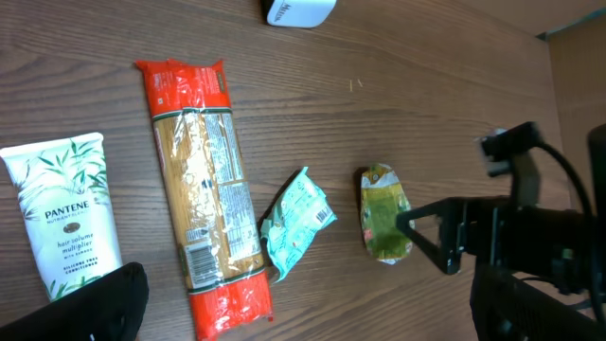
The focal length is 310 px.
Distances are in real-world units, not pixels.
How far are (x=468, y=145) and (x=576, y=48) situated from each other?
0.509 metres

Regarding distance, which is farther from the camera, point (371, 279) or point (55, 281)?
point (371, 279)

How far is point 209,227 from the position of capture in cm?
31.6

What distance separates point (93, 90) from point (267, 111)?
0.618 ft

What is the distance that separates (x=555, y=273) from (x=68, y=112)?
444mm

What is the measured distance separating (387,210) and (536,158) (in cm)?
55.1

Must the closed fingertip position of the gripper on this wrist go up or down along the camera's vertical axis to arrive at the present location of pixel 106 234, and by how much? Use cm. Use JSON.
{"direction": "down", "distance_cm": 2.3}

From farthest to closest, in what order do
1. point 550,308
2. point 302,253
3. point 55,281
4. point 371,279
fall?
1. point 371,279
2. point 302,253
3. point 55,281
4. point 550,308

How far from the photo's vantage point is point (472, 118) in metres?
0.617

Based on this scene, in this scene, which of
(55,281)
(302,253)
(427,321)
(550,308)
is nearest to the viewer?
(550,308)

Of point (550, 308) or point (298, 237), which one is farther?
point (298, 237)

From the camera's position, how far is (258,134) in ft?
1.272

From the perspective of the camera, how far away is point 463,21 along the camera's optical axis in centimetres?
64.4

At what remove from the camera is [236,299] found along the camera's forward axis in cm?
31.9

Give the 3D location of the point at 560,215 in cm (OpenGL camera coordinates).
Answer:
(20.0, -3.4, -23.8)

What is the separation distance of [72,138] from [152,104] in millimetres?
79

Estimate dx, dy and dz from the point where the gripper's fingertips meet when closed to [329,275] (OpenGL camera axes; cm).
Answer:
(3.5, -10.6, -31.8)

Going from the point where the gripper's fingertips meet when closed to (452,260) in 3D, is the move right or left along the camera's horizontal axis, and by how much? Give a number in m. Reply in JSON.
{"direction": "right", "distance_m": 0.129}

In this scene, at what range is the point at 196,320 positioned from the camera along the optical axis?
0.312m

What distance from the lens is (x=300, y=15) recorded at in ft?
1.340

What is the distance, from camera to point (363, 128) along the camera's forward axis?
1.551 ft

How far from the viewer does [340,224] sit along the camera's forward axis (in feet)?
1.419

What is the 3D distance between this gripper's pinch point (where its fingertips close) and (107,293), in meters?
0.052

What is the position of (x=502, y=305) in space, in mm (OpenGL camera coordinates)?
(48, -33, -74)

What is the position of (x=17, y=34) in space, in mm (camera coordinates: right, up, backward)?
(-265, 127, -283)

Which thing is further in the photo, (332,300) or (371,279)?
(371,279)

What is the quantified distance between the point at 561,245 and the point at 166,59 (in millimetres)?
409
